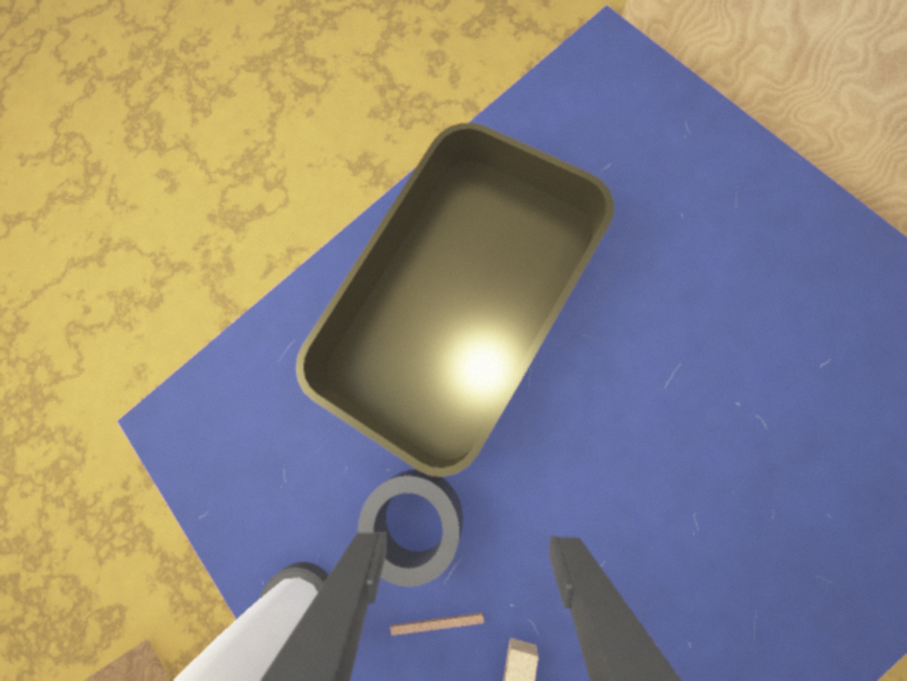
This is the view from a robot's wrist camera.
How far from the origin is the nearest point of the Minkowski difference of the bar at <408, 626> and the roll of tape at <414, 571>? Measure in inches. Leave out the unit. 2.2
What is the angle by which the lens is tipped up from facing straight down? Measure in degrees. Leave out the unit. 12
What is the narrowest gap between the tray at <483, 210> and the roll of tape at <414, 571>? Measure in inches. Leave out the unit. 0.4
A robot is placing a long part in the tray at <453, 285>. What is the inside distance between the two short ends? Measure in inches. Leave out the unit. 14.2
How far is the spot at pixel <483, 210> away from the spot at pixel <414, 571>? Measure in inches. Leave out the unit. 17.1
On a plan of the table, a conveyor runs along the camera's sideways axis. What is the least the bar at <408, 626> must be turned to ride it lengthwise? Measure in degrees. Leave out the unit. 10
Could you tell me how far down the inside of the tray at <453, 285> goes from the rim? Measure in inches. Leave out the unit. 2.4
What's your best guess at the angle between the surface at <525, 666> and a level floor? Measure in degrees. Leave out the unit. 0
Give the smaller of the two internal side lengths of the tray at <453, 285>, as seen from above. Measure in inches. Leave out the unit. 8.4
